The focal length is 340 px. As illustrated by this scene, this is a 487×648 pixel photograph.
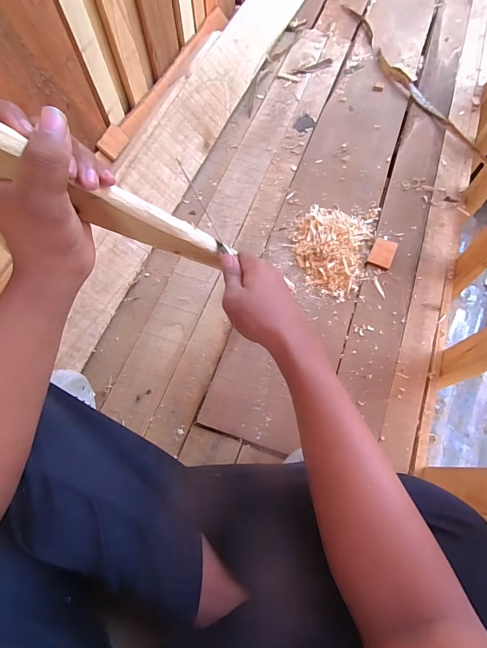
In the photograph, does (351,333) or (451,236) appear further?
(451,236)

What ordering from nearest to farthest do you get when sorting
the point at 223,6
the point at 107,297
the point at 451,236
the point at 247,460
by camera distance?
the point at 247,460
the point at 107,297
the point at 451,236
the point at 223,6

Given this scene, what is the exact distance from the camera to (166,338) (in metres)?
0.610

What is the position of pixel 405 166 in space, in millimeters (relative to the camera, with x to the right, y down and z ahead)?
(364, -355, 762)

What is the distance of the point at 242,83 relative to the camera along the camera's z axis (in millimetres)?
831

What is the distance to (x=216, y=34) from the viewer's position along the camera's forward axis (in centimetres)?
81.2

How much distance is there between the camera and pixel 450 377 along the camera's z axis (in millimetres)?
563

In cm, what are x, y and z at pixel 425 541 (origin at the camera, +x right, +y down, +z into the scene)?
(15.0, 17.9, 28.0)

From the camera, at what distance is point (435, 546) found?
28.1 cm

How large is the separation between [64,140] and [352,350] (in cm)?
51.4

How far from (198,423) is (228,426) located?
1.93 inches

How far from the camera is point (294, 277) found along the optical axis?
65.4cm

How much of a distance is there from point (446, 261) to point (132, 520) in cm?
69.1

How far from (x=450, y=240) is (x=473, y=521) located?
1.741ft

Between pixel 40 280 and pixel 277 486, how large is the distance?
431 millimetres

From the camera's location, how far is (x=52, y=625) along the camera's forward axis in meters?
0.365

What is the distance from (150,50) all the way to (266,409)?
2.496 ft

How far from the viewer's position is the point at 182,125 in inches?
28.58

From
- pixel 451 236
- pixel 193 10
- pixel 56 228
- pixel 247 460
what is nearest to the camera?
pixel 56 228

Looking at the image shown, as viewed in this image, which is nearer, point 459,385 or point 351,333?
point 351,333

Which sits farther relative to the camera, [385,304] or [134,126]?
[134,126]

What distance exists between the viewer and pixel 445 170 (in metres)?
0.757

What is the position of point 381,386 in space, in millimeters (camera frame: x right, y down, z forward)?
(234, 106, 574)
